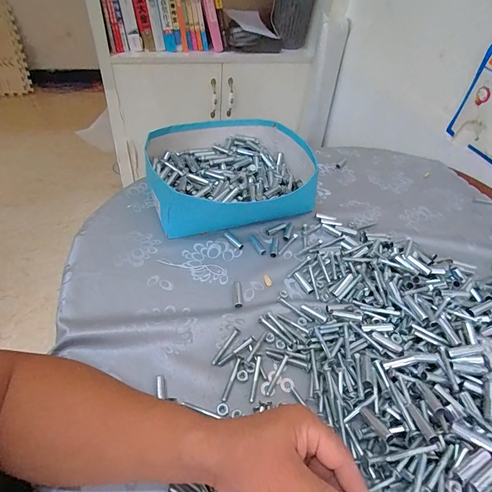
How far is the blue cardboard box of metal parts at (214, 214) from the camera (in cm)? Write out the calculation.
Endpoints: (148, 186), (314, 154)
Real span: about 32.2 cm
Span in pixels = sqrt((314 - 148)^2 + (186 - 154)^2) = 169 px
Focal length: about 320 px
Depth = focal length * real span / span in pixels = 320 * 32.2 / 169 = 61.0 cm
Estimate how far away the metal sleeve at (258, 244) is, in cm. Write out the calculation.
Endpoints: (250, 236), (264, 254)
Real span: about 4.0 cm
Span in pixels = sqrt((264 - 250)^2 + (254 - 236)^2) = 23 px
Depth = focal length * real span / span in pixels = 320 * 4.0 / 23 = 55.7 cm
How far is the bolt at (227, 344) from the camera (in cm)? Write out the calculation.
Endpoints: (238, 328), (213, 366)
Real span: about 5.7 cm
Span in pixels = sqrt((238 - 213)^2 + (366 - 328)^2) = 45 px
Depth = focal length * real span / span in pixels = 320 * 5.7 / 45 = 40.5 cm
